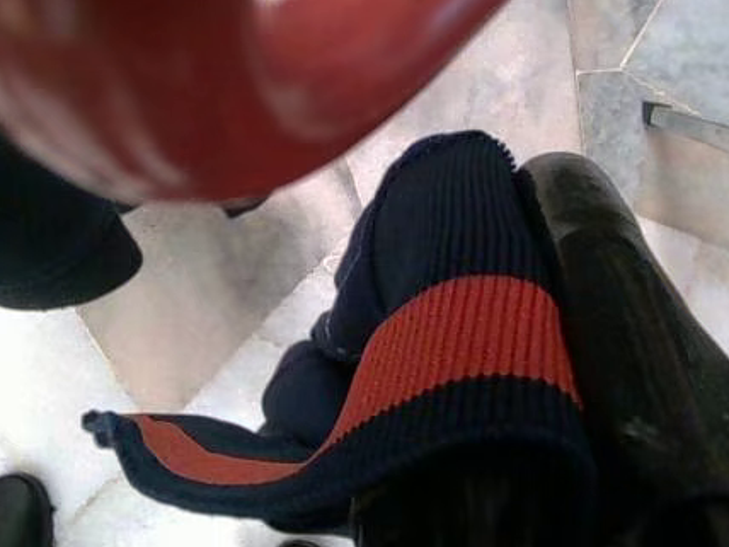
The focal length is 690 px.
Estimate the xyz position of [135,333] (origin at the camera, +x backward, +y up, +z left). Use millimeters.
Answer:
(-696, -57, 222)

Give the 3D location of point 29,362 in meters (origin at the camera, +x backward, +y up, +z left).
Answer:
(-0.690, -0.083, 0.319)

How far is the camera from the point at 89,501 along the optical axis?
66.8 centimetres

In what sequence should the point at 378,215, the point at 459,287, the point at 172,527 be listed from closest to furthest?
the point at 459,287, the point at 378,215, the point at 172,527

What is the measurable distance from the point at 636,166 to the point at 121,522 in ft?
2.056

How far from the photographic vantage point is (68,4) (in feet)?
0.368

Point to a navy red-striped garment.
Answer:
(453, 346)

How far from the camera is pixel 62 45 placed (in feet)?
0.395

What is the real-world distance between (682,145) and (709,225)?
94mm

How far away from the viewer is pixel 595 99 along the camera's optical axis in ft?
2.484

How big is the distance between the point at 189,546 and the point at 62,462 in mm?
142

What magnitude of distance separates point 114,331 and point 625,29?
650 mm

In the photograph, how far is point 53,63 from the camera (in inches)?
4.91

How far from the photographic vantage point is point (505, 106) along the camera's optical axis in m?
0.754

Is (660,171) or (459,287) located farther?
(660,171)

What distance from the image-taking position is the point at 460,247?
7.1cm

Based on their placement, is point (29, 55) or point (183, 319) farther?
point (183, 319)

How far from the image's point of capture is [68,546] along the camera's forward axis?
0.661 m
